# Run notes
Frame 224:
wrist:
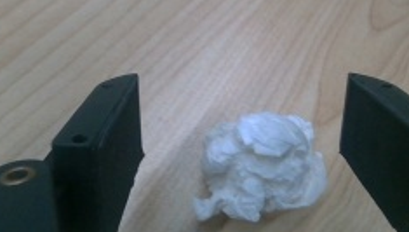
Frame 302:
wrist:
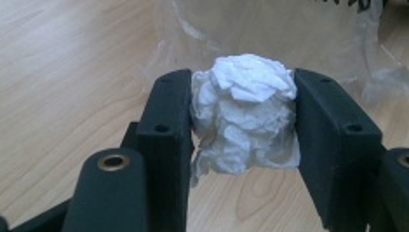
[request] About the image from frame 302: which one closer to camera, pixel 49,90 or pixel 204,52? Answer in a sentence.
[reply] Looking at pixel 49,90 and pixel 204,52, what sits nearer the lens is pixel 204,52.
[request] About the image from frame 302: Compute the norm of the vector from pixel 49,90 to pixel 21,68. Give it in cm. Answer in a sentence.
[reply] Taking depth into account, pixel 49,90 and pixel 21,68 are 4.0 cm apart.
